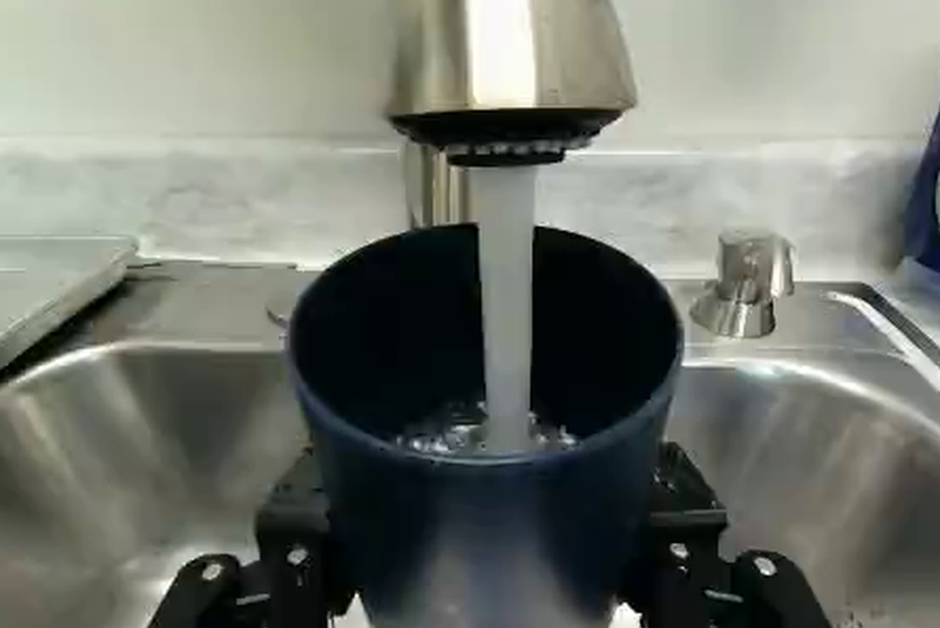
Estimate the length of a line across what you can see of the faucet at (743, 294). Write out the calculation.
Physical span ≈ 6.9 cm
Endpoints: (729, 334), (768, 231)
Apparent span = √((768 - 729)² + (334 - 231)²) = 110 px
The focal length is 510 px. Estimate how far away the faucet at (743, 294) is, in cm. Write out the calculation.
Distance = focal length · physical span / apparent span = 510 · 6.9 / 110 = 32.0 cm
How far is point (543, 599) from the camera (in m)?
0.09
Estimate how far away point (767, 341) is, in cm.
32.7
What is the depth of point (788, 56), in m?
0.35
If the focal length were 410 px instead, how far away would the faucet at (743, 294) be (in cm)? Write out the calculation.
Distance = focal length · physical span / apparent span = 410 · 6.9 / 110 = 25.7 cm
